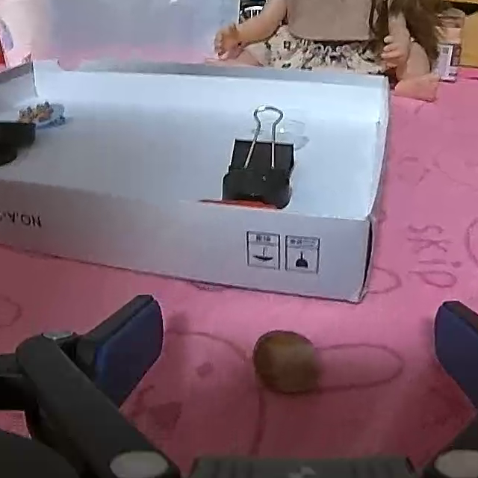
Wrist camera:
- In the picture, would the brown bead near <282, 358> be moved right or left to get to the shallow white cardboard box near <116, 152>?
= left
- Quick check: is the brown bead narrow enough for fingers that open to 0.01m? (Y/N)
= N
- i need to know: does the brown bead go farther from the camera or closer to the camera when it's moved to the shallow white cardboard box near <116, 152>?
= farther
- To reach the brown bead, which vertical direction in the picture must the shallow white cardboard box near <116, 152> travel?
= down
